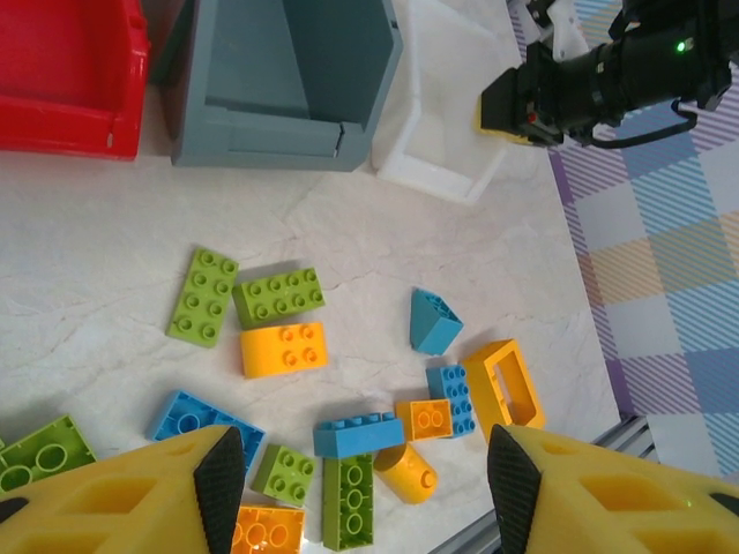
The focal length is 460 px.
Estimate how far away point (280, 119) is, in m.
0.317
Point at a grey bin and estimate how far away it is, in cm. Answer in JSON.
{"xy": [283, 81], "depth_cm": 40.1}
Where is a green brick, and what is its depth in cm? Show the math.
Position in the image: (199, 316)
Opposite edges: (190, 341), (219, 255)
Size in pixels = √((219 - 190)² + (341 - 255)²) = 91 px
Actual size ≈ 6.3 cm
Distance = focal length · actual size / size in pixels = 460 · 6.3 / 91 = 31.8 cm
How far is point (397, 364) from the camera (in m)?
0.409
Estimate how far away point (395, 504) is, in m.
0.373
